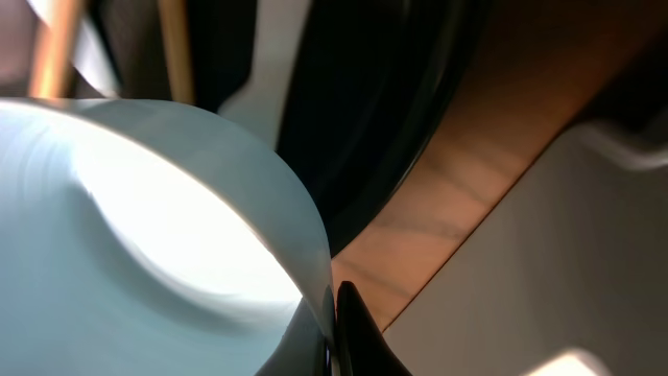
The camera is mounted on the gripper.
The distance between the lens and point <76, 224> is 12.4 cm.
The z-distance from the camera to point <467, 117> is 11.2 cm.
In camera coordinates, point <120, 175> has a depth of 12.3 cm.
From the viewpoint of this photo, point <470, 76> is 10.4 cm away.
